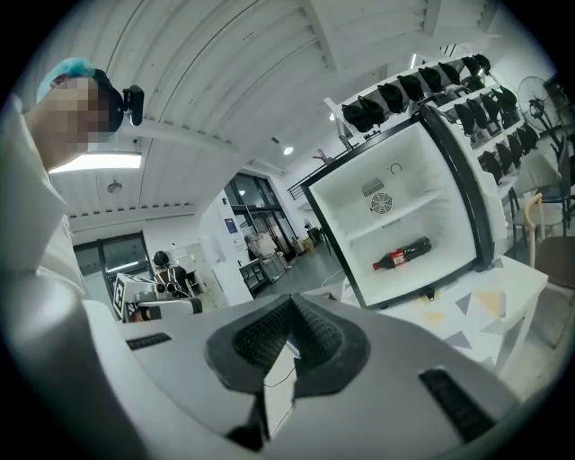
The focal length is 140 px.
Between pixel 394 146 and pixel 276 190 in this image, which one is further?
pixel 276 190

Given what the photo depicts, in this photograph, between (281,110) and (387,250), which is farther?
(281,110)

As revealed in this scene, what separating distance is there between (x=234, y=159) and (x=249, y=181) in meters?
3.25

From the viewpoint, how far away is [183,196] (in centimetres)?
233.3

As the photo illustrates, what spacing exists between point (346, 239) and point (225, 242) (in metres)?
3.46

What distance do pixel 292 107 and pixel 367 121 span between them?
1.45m

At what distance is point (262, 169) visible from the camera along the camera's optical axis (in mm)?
5210

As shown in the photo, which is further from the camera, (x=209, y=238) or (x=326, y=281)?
(x=209, y=238)

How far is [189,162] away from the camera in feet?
5.57

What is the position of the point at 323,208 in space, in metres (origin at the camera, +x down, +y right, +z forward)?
(-0.060, 0.100, 0.392)

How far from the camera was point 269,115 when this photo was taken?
1628 millimetres

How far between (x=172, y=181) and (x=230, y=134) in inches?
49.80

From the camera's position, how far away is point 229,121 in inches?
57.70

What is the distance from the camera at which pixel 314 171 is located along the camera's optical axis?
4893 mm

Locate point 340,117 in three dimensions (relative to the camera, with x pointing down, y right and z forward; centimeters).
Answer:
(-85.4, 37.9, 82.8)

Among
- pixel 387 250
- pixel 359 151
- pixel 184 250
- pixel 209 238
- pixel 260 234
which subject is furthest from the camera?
pixel 260 234

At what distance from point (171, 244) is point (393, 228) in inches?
129.13

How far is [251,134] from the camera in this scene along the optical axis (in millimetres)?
1821

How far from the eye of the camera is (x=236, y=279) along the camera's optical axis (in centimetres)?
306.2

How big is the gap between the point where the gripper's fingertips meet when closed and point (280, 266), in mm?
4321

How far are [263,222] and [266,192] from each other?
140.1cm

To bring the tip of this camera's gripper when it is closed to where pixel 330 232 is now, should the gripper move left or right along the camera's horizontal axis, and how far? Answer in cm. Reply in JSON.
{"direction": "right", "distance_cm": 12.3}

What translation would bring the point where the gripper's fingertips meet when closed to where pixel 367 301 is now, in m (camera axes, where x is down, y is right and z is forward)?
(0.172, 0.250, 0.256)

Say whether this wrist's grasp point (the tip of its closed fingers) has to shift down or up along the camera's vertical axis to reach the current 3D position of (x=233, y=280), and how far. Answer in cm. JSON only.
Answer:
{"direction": "down", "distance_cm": 116.8}

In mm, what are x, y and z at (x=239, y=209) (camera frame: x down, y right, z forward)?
(-669, -1732, 4460)

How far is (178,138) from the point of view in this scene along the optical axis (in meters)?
1.16

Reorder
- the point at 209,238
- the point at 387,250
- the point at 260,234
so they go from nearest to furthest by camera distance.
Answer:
the point at 387,250
the point at 209,238
the point at 260,234
